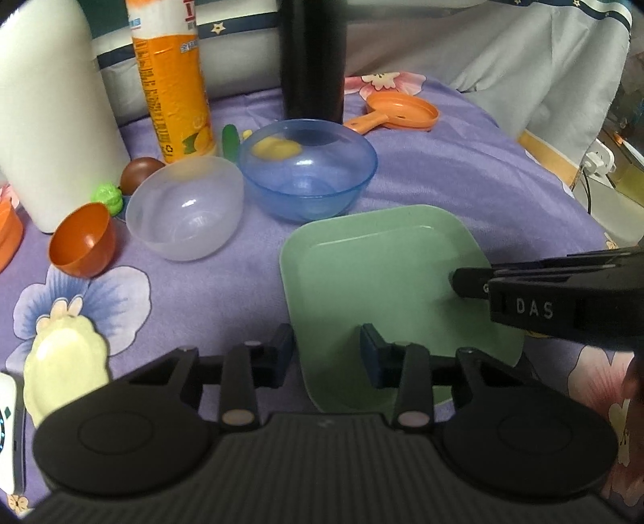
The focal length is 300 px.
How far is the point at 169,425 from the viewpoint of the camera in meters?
0.05

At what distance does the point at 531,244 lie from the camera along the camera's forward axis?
22.2 cm

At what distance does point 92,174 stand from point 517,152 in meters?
0.50

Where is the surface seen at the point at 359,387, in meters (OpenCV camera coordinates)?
(0.019, 0.070, 0.150)

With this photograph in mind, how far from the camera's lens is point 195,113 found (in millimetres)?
214

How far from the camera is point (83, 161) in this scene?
0.666ft

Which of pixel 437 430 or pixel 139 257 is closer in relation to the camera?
pixel 437 430

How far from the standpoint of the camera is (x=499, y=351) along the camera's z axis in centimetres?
15.8

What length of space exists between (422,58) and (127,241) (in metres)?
0.45

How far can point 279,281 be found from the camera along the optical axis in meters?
0.20

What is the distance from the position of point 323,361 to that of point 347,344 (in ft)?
0.06

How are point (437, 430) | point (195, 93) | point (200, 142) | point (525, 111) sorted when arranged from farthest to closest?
point (525, 111) > point (200, 142) > point (195, 93) > point (437, 430)

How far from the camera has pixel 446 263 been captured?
0.20 meters

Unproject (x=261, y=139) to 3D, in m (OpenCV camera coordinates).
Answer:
(-0.052, -0.099, 0.232)

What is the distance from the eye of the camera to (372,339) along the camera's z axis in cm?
12.9

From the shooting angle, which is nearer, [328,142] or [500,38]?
[328,142]

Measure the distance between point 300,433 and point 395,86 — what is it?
1.475ft

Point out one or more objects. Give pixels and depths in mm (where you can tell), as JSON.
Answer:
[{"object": "clear bowl", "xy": [185, 208]}, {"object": "orange bottle", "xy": [173, 81], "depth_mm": 180}, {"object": "cream dish", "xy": [65, 363]}, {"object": "blue bowl", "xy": [308, 171], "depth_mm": 264}, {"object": "white jug", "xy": [52, 109]}, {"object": "small orange bowl", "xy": [83, 244], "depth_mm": 191}]
